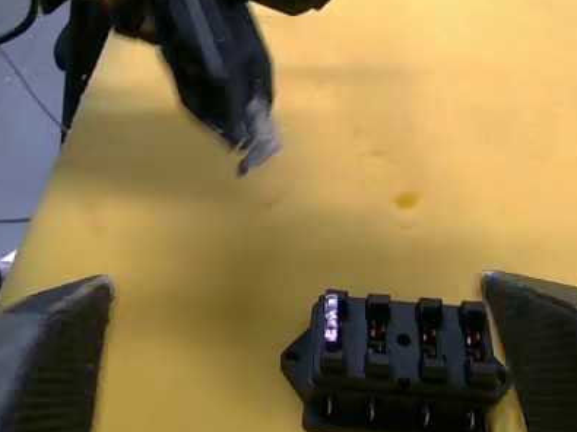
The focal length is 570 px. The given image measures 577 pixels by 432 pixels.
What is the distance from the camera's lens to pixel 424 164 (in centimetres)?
29.6

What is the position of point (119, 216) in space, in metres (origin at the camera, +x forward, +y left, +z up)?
(0.270, 0.081, 0.000)

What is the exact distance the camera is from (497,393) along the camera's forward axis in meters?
0.182

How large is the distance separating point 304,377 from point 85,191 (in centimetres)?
15.1

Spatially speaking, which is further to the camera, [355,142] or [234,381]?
[355,142]

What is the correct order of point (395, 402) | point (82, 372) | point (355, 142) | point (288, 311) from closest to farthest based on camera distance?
point (82, 372) → point (395, 402) → point (288, 311) → point (355, 142)

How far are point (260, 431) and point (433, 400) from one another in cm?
5.9

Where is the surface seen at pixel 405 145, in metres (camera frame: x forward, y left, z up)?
(0.306, -0.061, 0.037)

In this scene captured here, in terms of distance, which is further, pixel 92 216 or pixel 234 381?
pixel 92 216

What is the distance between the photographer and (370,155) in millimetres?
300

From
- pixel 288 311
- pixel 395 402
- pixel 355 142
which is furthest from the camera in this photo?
pixel 355 142

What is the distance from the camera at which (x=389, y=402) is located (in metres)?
0.186

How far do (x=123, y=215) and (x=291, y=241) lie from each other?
8.2 cm

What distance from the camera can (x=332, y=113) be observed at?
12.80 inches

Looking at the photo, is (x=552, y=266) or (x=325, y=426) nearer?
(x=325, y=426)

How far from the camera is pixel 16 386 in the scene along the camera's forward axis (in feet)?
0.201

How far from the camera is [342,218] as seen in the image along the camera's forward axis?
0.880 feet

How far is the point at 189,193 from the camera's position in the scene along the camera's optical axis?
0.919 feet

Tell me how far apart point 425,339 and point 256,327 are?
0.221 ft

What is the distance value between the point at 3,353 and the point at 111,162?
9.58 inches

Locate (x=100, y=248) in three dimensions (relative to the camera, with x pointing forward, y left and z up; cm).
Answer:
(25.6, 8.5, -1.5)

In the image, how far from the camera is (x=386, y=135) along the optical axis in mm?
312

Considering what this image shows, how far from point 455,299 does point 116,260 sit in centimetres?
14.6
